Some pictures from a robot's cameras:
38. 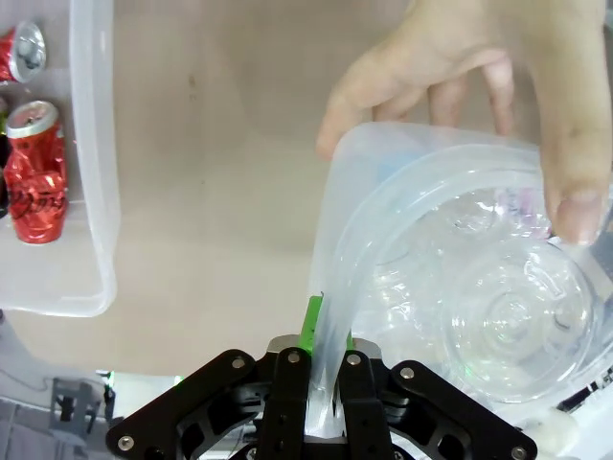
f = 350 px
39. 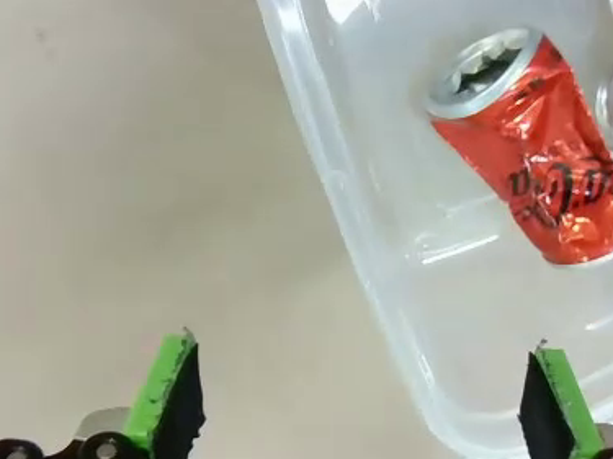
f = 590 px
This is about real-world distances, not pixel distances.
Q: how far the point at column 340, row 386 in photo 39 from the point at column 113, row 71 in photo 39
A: That's roughly 10.4 inches.
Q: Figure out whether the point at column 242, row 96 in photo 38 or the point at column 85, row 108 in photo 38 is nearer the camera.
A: The point at column 85, row 108 in photo 38 is nearer the lens.
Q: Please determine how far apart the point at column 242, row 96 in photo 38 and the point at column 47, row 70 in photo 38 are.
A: 7.0 inches or so.
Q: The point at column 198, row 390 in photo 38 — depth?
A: Around 3.6 inches.
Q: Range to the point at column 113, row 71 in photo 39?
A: It's 12.5 inches away.
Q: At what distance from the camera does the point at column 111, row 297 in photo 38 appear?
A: 9.5 inches.
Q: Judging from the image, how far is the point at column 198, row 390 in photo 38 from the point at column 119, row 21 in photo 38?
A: My estimate is 10.3 inches.
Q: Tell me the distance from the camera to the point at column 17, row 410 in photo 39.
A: It's about 15.3 inches away.
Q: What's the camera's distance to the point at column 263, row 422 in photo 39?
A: 16.5 inches, roughly.
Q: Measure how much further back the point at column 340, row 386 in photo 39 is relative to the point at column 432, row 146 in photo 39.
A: 2.3 inches farther.
